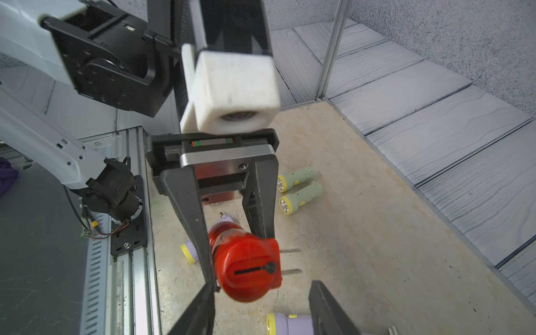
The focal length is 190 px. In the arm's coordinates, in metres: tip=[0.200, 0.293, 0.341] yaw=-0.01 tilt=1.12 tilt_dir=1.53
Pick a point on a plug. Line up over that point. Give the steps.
Plug: pixel (291, 271)
Where the gripper would land: (264, 291)
Error right in the image: about 0.072 m
Error up in the image: about 0.081 m
Image right, in the arm's axes = (cos(yaw), sin(yaw)) = (cos(-0.01), sin(-0.01)) = (1.000, -0.010)
Image up, in the arm's axes = (-sin(yaw), cos(yaw)) = (0.010, 1.000)
Move = error right * image right + error up * image up = 0.072 * (1.000, -0.010) + 0.081 * (0.010, 1.000) = (0.073, 0.080) m
Target = tip + move = (0.200, 0.293) + (0.073, 0.080) = (0.273, 0.373) m
Distance to move = sqrt(0.073^2 + 0.080^2) = 0.108 m
Lined up to begin with (within 0.02 m)? 0.108 >= 0.02, so no
